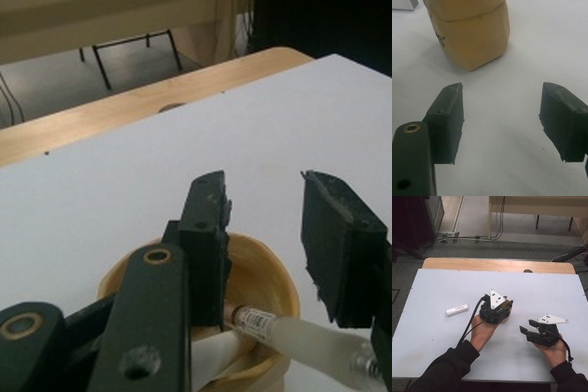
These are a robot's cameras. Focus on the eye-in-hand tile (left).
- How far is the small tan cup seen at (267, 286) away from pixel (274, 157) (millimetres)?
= 186
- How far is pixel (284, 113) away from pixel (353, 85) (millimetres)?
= 114
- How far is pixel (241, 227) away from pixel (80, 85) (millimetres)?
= 1859
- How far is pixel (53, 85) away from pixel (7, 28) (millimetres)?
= 667
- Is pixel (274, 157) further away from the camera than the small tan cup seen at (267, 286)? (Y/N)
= Y
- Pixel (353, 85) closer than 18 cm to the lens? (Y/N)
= N
